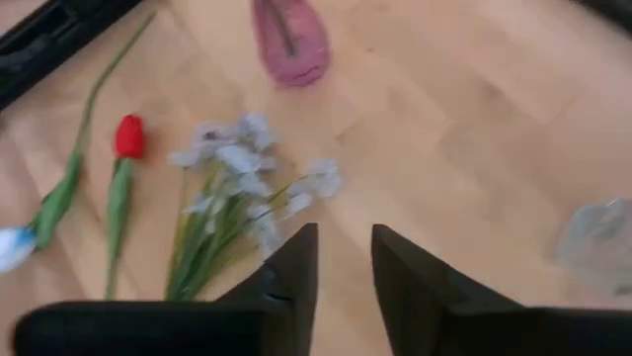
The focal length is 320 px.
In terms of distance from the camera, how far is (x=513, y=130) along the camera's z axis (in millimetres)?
275

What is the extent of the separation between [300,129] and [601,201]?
0.26 metres

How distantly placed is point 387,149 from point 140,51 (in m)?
0.31

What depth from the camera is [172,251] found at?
0.30 meters

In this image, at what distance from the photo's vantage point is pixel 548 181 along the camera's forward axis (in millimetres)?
259

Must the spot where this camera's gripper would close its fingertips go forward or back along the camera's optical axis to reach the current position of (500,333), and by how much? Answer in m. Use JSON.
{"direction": "back", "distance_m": 0.066}

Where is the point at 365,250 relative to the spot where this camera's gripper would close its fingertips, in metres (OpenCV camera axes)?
(0.030, 0.042, 0.162)

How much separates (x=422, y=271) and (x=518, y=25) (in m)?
0.33

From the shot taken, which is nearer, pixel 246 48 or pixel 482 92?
pixel 482 92

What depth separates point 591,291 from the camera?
0.23 metres

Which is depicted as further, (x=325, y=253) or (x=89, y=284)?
(x=89, y=284)

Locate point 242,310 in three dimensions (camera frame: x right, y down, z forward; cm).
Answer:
(-0.8, 1.4, 3.4)

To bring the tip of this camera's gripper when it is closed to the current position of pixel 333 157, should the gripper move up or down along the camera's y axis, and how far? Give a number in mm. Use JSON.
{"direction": "up", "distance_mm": 38}

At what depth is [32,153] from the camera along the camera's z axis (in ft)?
1.19

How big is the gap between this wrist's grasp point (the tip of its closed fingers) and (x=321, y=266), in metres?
0.17

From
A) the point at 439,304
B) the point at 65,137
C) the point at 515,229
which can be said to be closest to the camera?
the point at 439,304

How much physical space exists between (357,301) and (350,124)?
159 mm

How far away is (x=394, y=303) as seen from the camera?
8.1 cm

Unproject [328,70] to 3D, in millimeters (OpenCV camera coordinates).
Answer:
(11, -110, 323)

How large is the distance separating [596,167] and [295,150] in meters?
0.25

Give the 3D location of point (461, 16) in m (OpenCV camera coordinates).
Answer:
(0.143, -0.161, 0.312)

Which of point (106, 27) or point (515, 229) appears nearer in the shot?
point (515, 229)

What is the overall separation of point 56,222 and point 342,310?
303 mm

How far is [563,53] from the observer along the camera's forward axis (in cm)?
28.4

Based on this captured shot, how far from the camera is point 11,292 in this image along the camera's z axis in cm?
31.9

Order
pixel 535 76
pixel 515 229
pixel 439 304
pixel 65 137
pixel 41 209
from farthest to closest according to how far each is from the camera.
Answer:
pixel 65 137 > pixel 41 209 > pixel 535 76 > pixel 515 229 > pixel 439 304

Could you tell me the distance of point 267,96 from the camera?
12.90 inches
